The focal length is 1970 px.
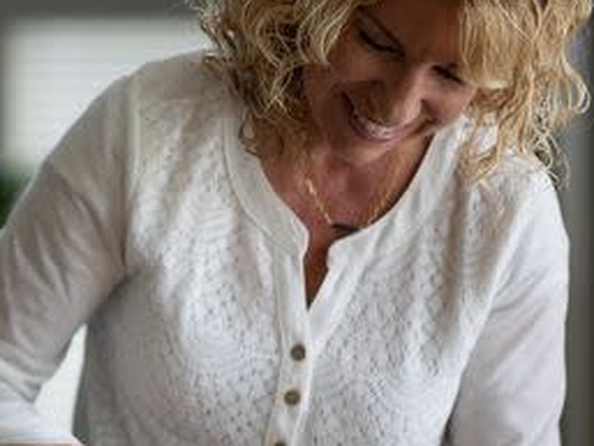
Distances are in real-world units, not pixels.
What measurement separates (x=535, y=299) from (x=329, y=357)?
0.62ft

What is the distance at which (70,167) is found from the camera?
5.58 ft

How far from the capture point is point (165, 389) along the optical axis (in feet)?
5.53

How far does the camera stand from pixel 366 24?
5.32ft

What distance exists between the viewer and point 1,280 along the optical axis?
5.59 ft

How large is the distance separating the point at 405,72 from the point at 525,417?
32 centimetres

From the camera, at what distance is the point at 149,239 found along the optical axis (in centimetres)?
168

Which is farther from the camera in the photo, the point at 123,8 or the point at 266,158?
the point at 123,8

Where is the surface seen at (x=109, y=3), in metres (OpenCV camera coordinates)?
(-0.72, -0.84, 7.56)

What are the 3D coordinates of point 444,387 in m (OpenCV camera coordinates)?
(0.13, 0.14, 1.71)

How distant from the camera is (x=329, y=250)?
1717 millimetres

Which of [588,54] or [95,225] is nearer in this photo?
[95,225]

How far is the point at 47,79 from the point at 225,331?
596 cm

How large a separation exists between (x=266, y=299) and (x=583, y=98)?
0.33 metres

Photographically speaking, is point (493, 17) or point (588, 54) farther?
point (588, 54)

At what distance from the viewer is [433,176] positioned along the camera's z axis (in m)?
1.76

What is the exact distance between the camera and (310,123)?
5.72 feet

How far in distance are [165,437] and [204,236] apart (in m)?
0.18

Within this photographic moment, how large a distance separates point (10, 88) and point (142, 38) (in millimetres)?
542

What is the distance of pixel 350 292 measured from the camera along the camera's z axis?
1708 millimetres

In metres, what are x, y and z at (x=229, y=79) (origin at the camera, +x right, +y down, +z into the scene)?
(-0.06, -0.13, 1.75)
